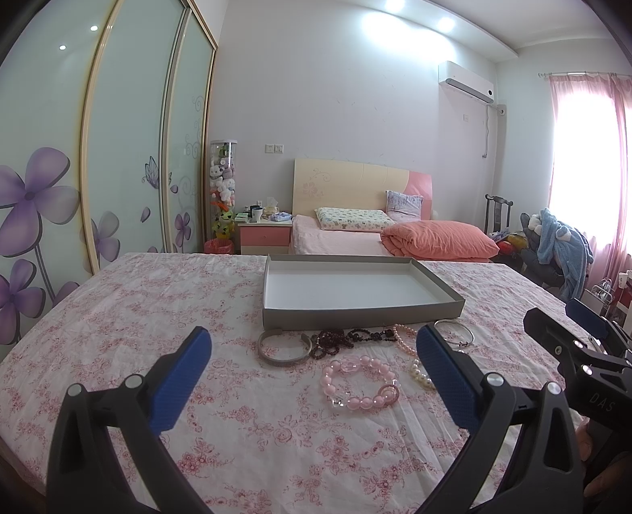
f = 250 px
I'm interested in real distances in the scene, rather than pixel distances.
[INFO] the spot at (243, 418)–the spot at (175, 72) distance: 185.3 cm.
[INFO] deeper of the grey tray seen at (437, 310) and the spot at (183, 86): The spot at (183, 86).
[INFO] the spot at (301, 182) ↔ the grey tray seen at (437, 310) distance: 211.2 cm.
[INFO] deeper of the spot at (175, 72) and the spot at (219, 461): The spot at (175, 72).
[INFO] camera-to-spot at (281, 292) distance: 42.4 cm.
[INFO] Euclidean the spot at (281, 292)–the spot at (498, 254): 242.6 cm.
